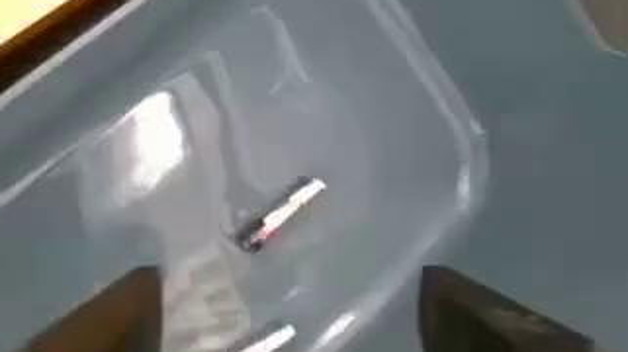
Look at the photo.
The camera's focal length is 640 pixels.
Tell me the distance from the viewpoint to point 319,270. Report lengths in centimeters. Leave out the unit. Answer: 27.1
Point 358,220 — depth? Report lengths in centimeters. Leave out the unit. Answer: 27.9
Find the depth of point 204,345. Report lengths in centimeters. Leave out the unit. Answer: 24.7
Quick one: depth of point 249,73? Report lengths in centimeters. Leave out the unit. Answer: 25.5
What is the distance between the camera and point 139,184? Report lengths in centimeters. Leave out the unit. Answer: 23.4
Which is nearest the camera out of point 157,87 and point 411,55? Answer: point 157,87
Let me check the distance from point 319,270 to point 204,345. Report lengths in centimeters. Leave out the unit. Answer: 5.8
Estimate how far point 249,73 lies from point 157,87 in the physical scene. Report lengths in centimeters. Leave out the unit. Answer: 3.9
